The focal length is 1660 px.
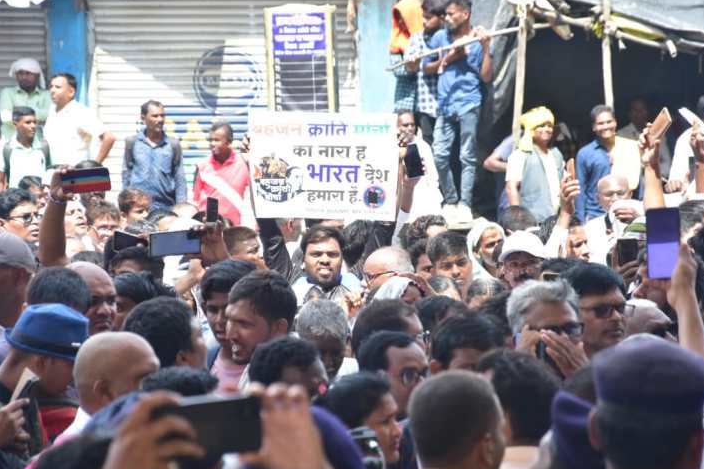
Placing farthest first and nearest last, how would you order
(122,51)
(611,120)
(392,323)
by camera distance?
(122,51), (611,120), (392,323)

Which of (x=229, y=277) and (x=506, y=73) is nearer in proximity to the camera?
(x=229, y=277)

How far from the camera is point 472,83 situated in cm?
1494

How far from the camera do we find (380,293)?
863 cm

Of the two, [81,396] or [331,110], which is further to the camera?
[331,110]

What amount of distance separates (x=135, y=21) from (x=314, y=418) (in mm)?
14388

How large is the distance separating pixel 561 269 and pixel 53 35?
32.6 ft

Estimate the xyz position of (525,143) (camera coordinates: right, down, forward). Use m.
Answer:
(1.50, -0.79, 14.40)

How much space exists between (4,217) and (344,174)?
95.3 inches

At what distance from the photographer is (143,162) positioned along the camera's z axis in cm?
1484

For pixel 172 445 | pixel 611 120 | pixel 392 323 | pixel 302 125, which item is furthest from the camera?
pixel 611 120

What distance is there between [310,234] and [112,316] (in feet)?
8.77

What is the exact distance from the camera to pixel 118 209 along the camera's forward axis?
12.6 metres

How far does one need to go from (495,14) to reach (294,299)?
27.0 ft

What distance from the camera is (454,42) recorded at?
1472cm

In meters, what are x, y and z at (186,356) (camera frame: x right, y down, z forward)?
(-0.64, 0.47, 6.40)

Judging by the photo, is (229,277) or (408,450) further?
(229,277)

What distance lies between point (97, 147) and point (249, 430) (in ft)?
42.9

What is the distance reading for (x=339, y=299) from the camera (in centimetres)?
945

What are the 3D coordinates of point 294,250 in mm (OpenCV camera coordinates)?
(-415, 116, 12027)

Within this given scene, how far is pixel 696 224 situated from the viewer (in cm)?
999

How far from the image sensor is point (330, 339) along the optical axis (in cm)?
712

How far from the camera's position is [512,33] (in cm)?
1500
